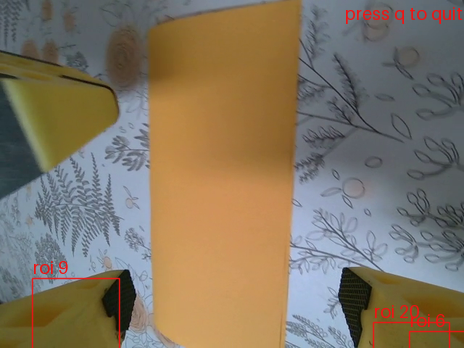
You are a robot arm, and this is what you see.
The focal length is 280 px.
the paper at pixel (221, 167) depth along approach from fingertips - 8 cm
